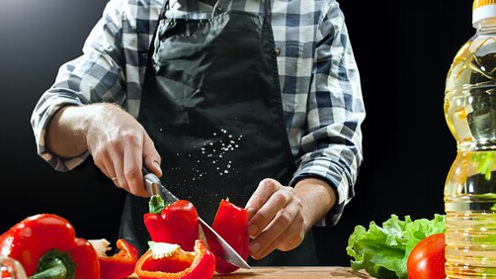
Compare the whole red bell pepper seen at (51, 255) with the kitchen knife: which one is closer to the camera?
=> the whole red bell pepper
